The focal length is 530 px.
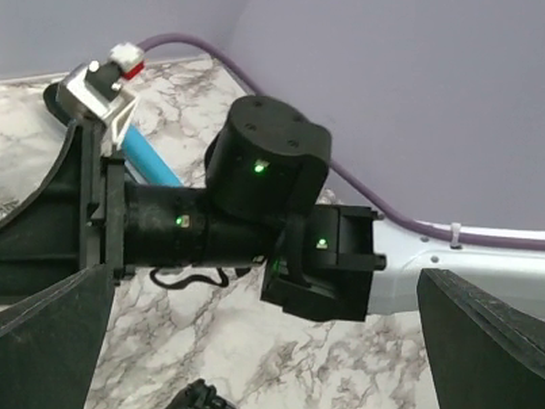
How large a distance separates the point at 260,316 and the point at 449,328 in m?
0.576

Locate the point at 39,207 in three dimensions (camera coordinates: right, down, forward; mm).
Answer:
(-127, 2, 292)

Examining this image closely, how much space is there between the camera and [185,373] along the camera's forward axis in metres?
0.579

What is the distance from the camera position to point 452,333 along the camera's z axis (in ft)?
0.387

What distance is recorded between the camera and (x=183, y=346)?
23.52 inches

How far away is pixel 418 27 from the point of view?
809 millimetres

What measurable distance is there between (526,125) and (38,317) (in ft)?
2.579

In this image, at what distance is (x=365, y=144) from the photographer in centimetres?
92.2

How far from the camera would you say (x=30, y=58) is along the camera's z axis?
721mm

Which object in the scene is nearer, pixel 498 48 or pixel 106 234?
pixel 106 234

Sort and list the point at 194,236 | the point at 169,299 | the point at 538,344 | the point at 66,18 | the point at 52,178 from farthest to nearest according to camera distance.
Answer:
the point at 66,18
the point at 169,299
the point at 194,236
the point at 52,178
the point at 538,344

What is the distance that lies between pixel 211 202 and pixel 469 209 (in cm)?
61.9

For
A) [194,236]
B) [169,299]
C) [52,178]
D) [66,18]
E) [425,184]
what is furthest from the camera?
[425,184]

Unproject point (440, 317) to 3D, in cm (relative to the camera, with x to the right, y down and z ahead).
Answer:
(4.1, 2.8, 12.7)

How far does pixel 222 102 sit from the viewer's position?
3.070 ft

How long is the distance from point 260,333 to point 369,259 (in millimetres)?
343

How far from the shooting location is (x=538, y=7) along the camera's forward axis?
70.5 centimetres

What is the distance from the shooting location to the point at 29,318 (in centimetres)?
10.4

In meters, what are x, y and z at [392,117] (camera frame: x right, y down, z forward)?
(0.200, -0.145, 0.877)

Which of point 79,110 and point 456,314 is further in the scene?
point 79,110

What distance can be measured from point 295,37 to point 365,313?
682mm

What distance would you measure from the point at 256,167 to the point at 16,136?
0.469 metres

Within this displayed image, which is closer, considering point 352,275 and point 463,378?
point 463,378
